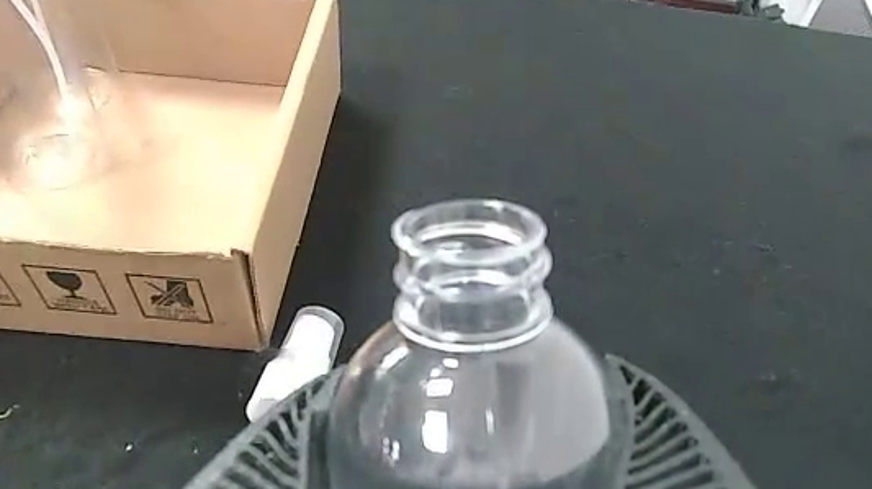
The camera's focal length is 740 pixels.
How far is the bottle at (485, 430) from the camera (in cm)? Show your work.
Real size ≈ 4.0 cm
Edges: (329, 430), (614, 430)
Size in pixels = 614 − 329 = 285 px
Depth = focal length × real size / size in pixels = 740 × 4.0 / 285 = 10.4 cm
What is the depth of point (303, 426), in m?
0.109
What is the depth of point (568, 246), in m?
0.285
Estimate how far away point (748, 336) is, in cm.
26.4
